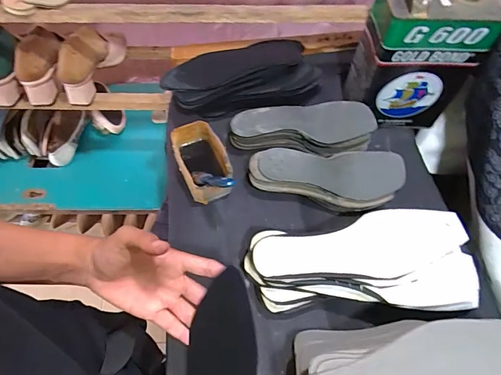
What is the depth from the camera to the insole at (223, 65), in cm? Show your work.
Opposite edges: (160, 83), (302, 48)
Actual size parallel to the image plane ≈ 26.6 cm
Size in the image = √((302 − 160)² + (83 − 48)²) = 146 px
Focal length ≈ 360 px
Distance from the camera = focal length × actual size ÷ size in the image = 360 × 26.6 ÷ 146 = 65.6 cm
